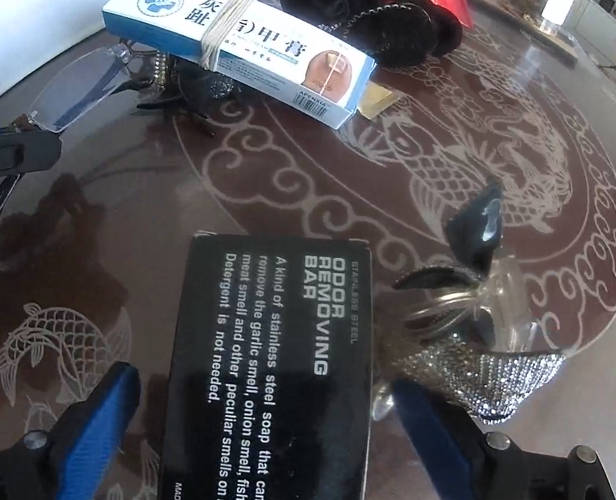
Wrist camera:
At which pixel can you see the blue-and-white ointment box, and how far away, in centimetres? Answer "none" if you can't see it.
(241, 51), 15 cm
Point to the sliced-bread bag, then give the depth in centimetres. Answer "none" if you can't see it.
none
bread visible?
nope
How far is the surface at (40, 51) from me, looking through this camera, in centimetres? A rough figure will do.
Approximately 18 cm.
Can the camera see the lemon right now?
nope
